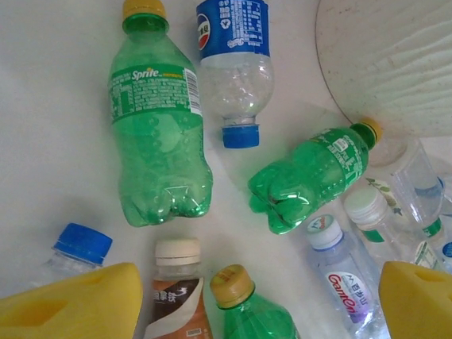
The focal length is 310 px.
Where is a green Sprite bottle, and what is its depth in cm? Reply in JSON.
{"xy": [157, 121], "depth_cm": 19.1}
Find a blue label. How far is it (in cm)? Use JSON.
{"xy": [232, 20], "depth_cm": 22.6}
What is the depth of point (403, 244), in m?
0.318
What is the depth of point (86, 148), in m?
0.220
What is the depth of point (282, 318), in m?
0.238
